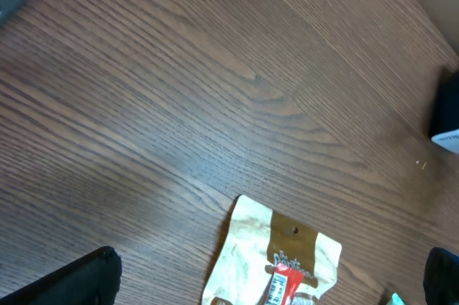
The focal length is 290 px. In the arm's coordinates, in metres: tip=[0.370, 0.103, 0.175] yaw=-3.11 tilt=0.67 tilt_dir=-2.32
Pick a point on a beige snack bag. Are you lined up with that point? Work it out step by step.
Beige snack bag: at (269, 241)
Spot straight below the gripper: (167, 197)
Gap right in the picture ≈ 0.093 m
Gap up in the picture ≈ -0.046 m
Picture right, in the arm's axes = (cos(yaw), sin(yaw)) = (cos(-3.11), sin(-3.11)) = (-1.000, -0.032)
Picture up, in the arm's axes = (-sin(yaw), cos(yaw)) = (0.032, -1.000)
Move = gap right × picture right + gap up × picture up = 0.093 × (-1.000, -0.032) + (-0.046) × (0.032, -1.000) = (-0.094, 0.043) m
New position = tip + move = (0.370, 0.103) + (-0.094, 0.043) = (0.276, 0.146) m
Distance to move = √((-0.094)² + 0.043²) = 0.103 m
Lined up (within 0.02 m)? 0.103 ≥ 0.02, so no
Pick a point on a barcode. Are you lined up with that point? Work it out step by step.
Barcode: at (274, 299)
Spot straight below the gripper: (167, 197)
Gap right in the picture ≈ 0.090 m
Gap up in the picture ≈ -0.096 m
Picture right, in the arm's axes = (cos(yaw), sin(yaw)) = (cos(-3.11), sin(-3.11)) = (-1.000, -0.032)
Picture up, in the arm's axes = (-sin(yaw), cos(yaw)) = (0.032, -1.000)
Move = gap right × picture right + gap up × picture up = 0.090 × (-1.000, -0.032) + (-0.096) × (0.032, -1.000) = (-0.093, 0.093) m
New position = tip + move = (0.370, 0.103) + (-0.093, 0.093) = (0.277, 0.196) m
Distance to move = √((-0.093)² + 0.093²) = 0.132 m
Lined up (within 0.02 m)? 0.132 ≥ 0.02, so no
